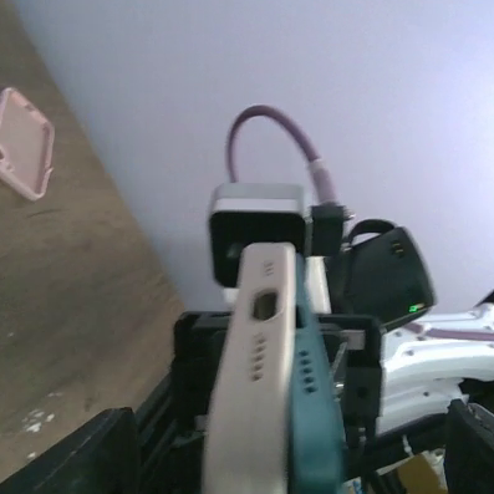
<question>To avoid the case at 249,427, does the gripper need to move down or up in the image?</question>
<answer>down</answer>
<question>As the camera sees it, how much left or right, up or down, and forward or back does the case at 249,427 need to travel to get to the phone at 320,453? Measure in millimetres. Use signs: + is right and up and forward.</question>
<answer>[+11, -3, -2]</answer>
